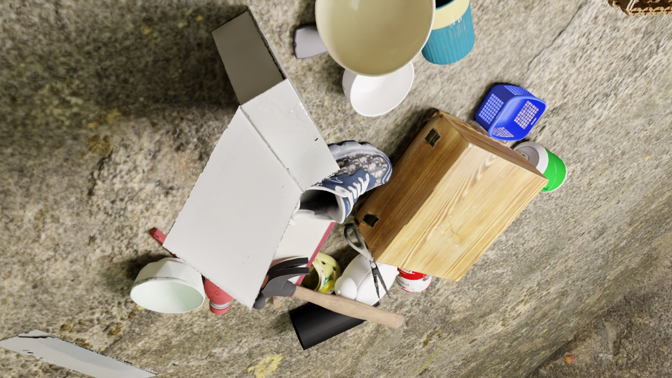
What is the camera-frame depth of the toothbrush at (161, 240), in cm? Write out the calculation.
Edge pixels: (151, 228), (205, 282)
True span across the view ≈ 13.1 cm
Apparent span = sqrt((205 - 151)^2 + (282 - 228)^2) = 76 px
Focal length ≈ 480 px
Distance from the camera = focal length * true span / apparent span = 480 * 13.1 / 76 = 82.7 cm
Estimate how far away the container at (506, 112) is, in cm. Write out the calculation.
Edge pixels: (524, 88), (493, 138)
True span across the view ≈ 10.8 cm
Apparent span = sqrt((524 - 493)^2 + (138 - 88)^2) = 59 px
Distance from the camera = focal length * true span / apparent span = 480 * 10.8 / 59 = 87.9 cm
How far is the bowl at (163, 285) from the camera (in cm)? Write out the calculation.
Edge pixels: (129, 292), (205, 292)
True span across the view ≈ 12.4 cm
Apparent span = 205 - 129 = 76 px
Distance from the camera = focal length * true span / apparent span = 480 * 12.4 / 76 = 78.3 cm
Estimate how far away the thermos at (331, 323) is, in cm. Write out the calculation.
Edge pixels: (303, 349), (364, 320)
True span across the view ≈ 15.5 cm
Apparent span = sqrt((364 - 303)^2 + (349 - 320)^2) = 68 px
Distance from the camera = focal length * true span / apparent span = 480 * 15.5 / 68 = 109.4 cm
